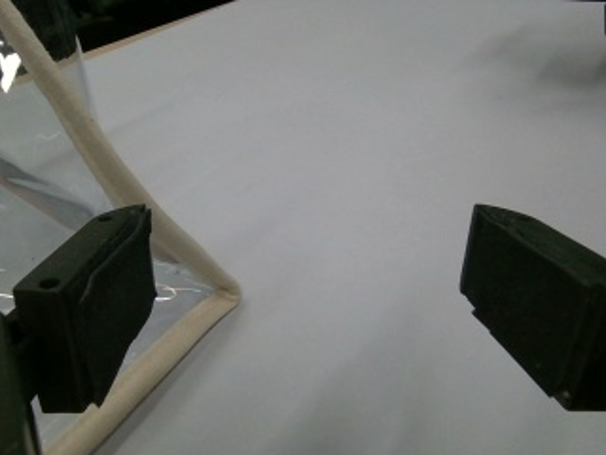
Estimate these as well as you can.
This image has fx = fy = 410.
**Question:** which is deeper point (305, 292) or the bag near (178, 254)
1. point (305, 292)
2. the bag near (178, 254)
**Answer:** 1

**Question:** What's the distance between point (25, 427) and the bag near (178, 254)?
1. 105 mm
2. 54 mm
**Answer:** 1

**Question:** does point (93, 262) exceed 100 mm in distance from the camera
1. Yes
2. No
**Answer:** 2

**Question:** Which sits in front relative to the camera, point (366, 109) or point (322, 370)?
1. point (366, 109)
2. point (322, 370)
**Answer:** 2

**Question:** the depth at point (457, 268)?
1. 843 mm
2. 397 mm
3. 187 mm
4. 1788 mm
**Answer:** 3

